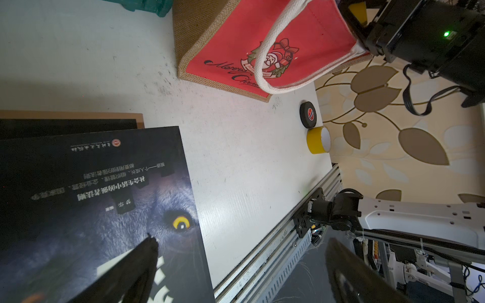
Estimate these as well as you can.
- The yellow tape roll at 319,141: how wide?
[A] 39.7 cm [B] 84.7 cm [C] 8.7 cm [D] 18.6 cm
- [C]
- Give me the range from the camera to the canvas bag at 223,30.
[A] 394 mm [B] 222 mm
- [B]
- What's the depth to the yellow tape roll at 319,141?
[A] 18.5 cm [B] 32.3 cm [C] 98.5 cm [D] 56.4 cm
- [D]
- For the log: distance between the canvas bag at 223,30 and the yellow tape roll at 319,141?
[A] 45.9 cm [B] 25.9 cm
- [A]
